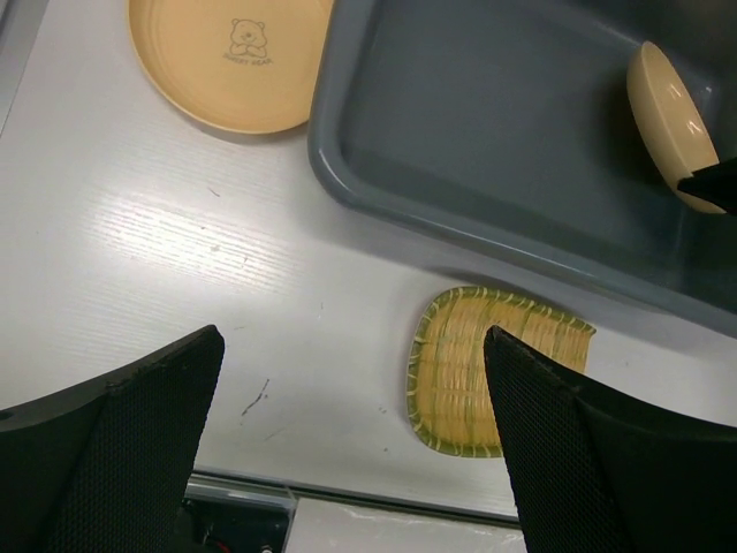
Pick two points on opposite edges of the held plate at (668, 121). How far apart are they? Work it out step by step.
Physical size ≈ 6.8 cm
Edges: (645, 147), (702, 118)
Size in pixels = sqrt((702 - 645)^2 + (147 - 118)^2) = 64 px
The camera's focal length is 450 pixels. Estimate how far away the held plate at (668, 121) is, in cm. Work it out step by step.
Distance from the camera = focal length * physical size / size in pixels = 450 * 6.8 / 64 = 47.8 cm
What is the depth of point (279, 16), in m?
0.431
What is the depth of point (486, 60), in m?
0.489
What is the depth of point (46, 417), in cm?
7.4
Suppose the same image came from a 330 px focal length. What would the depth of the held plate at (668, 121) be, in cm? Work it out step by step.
Distance from the camera = focal length * physical size / size in pixels = 330 * 6.8 / 64 = 35.1 cm
